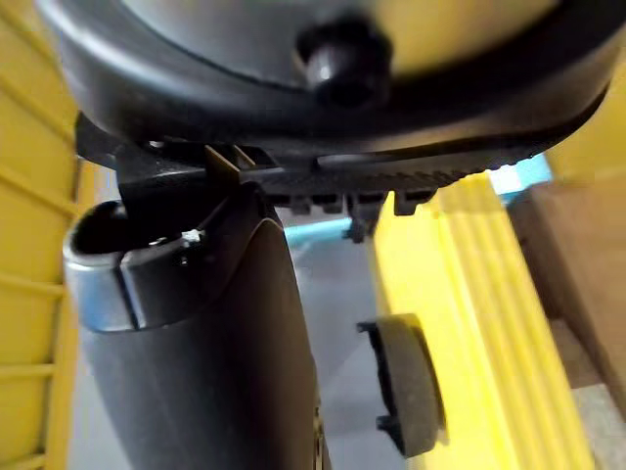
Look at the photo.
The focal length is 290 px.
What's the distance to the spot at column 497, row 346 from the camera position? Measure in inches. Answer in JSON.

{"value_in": 7.2}

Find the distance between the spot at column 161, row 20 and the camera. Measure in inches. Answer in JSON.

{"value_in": 1.7}

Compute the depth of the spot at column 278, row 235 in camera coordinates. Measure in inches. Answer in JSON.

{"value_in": 3.4}

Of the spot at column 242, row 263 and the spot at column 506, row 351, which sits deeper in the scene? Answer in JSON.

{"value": "spot at column 506, row 351"}

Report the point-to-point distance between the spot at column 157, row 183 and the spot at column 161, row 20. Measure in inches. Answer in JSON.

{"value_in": 1.3}

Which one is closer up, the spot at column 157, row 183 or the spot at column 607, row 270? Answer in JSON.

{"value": "spot at column 157, row 183"}

